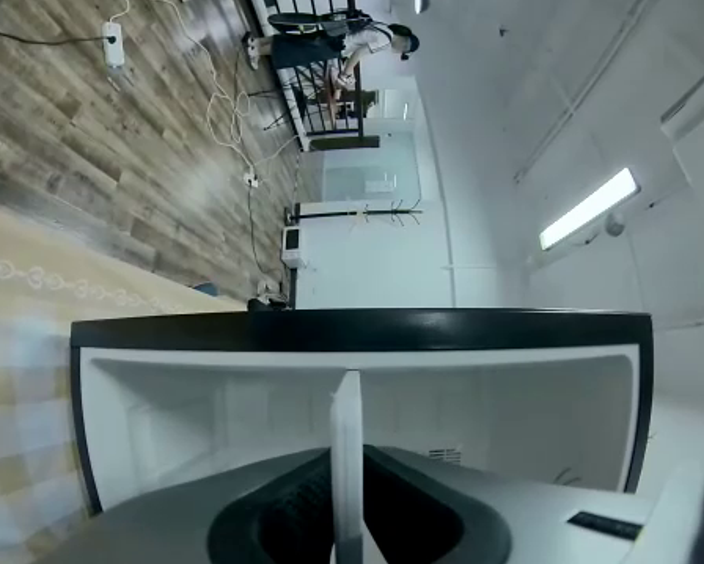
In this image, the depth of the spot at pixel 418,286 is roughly 111.3 in.
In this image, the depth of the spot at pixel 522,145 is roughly 106.8 in.
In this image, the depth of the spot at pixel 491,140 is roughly 124.7 in.
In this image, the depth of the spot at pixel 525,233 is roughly 105.4 in.
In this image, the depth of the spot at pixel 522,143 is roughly 106.6 in.
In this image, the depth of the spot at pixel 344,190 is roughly 133.2 in.
